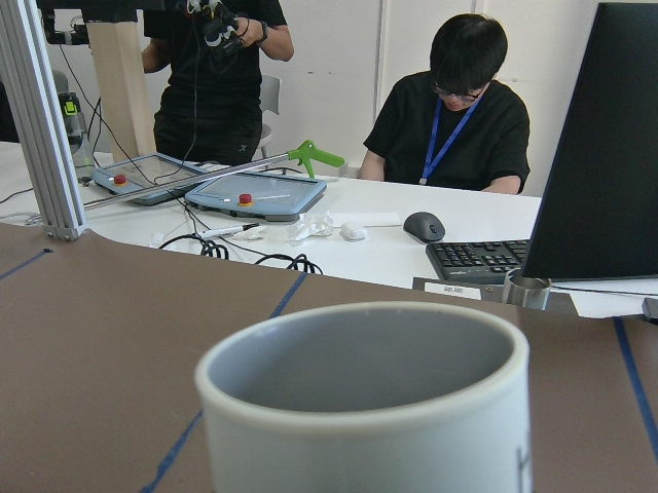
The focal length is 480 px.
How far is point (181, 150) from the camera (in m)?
1.685
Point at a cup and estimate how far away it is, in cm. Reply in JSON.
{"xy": [392, 395], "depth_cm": 15.8}
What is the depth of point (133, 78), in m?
1.354
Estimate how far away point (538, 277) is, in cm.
60.6
